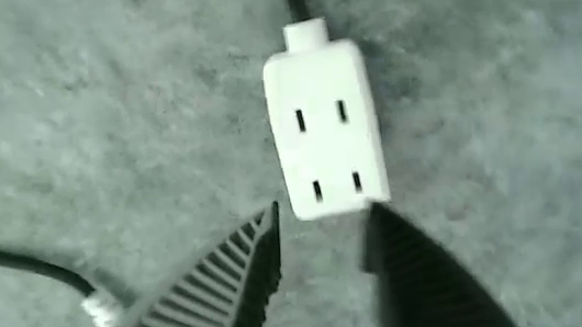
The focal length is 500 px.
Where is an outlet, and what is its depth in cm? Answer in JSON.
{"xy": [324, 127], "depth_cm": 13.7}
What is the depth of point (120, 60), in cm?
15.0
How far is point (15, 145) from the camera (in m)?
0.163
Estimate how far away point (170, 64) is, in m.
0.149
